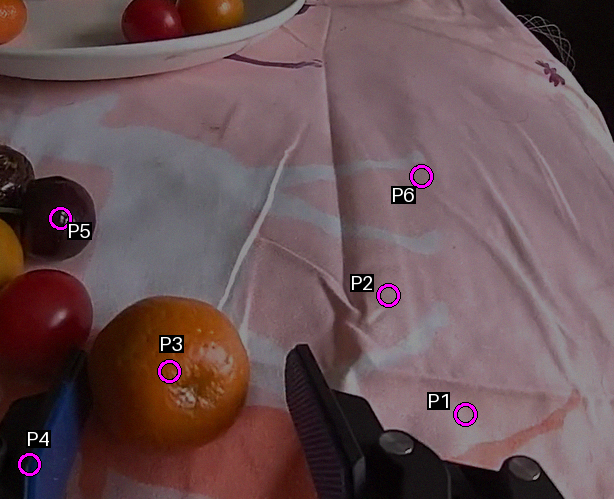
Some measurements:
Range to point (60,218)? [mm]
129
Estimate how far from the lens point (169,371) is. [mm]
98
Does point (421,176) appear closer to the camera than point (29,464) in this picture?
no
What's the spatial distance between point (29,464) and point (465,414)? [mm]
130
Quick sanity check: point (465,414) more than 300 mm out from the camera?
no
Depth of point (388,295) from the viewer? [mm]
162
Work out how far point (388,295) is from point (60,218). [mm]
115
